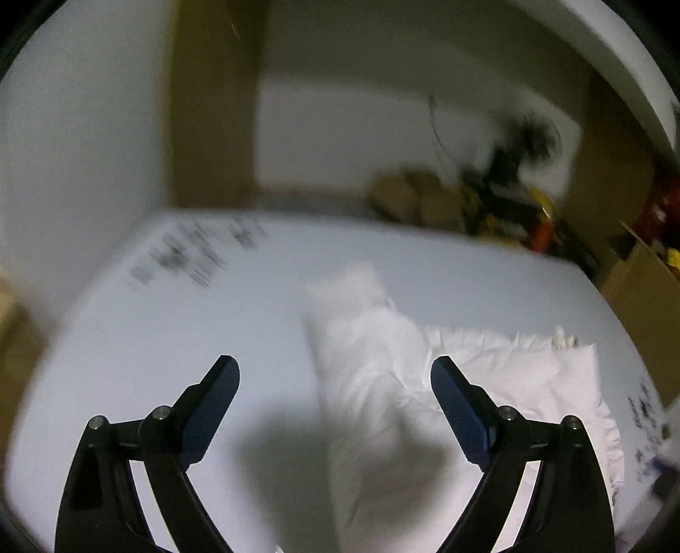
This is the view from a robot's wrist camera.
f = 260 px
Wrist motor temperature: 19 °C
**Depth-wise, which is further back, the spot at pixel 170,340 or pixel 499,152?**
pixel 499,152

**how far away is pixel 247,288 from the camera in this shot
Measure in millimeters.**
360

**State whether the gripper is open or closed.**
The gripper is open.

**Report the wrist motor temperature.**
The wrist motor temperature is 19 °C.

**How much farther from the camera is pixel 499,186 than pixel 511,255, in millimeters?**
641

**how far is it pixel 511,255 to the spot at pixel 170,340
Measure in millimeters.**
753

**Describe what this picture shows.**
A gripper with two dark fingers is over a pale surface with a crumpled white fabric item on it, with dark markings on the surface and blurry clutter in the background.

